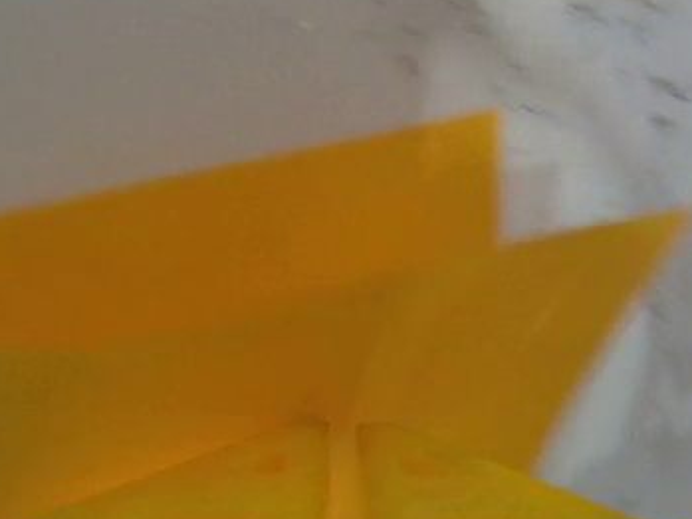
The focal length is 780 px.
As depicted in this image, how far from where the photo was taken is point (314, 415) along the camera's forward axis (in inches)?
4.37

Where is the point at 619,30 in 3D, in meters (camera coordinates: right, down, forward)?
(0.049, -0.041, 0.137)

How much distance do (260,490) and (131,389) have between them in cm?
2.6

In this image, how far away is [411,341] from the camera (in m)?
0.12

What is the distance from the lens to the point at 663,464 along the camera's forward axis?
0.614ft

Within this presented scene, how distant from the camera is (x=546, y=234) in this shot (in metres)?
0.14

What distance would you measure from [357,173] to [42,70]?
45 millimetres

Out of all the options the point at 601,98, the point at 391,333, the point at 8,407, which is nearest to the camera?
the point at 8,407

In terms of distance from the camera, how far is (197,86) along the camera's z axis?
0.294ft

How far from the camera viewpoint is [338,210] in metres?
0.11

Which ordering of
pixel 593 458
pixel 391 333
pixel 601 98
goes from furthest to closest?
pixel 593 458 > pixel 601 98 > pixel 391 333

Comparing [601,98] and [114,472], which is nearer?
[114,472]

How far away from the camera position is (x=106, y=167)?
0.09 m

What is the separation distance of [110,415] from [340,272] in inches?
1.41

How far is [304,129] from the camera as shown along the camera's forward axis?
100mm

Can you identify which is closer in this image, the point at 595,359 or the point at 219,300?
the point at 219,300

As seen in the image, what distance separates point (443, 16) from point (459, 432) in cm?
7.0

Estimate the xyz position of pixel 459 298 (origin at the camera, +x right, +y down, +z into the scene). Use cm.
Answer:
(1.8, 0.6, 12.7)

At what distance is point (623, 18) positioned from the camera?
137 millimetres

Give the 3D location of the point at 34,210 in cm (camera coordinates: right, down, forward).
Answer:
(-3.3, -0.5, 8.1)

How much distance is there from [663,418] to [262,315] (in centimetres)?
11.9

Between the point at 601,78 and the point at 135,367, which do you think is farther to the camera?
the point at 601,78
